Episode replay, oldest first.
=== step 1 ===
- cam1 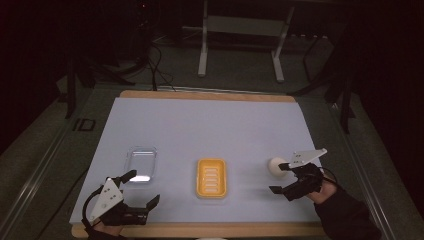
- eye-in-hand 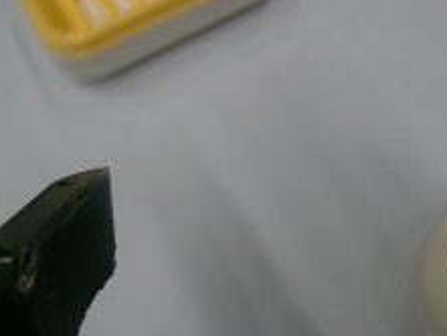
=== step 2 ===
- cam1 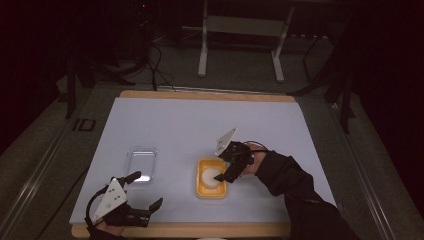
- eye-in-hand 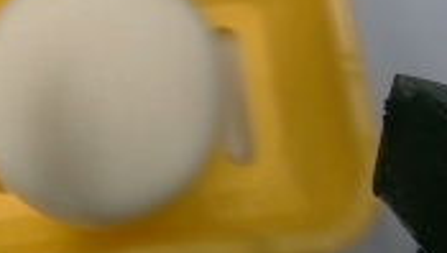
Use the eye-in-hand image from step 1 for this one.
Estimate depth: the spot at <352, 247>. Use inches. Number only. 7.7
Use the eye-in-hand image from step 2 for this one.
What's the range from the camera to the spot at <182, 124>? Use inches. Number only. 5.1
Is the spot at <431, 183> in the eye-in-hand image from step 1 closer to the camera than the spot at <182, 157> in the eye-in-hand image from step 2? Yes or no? No
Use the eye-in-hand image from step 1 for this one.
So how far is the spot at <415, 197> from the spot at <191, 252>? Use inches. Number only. 4.2
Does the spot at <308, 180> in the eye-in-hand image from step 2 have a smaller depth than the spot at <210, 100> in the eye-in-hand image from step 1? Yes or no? Yes
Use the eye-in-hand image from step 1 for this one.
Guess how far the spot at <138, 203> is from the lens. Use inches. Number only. 8.3
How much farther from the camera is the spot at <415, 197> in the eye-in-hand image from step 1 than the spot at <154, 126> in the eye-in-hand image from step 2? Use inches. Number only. 2.9
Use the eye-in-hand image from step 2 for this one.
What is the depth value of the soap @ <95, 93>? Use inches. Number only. 5.0
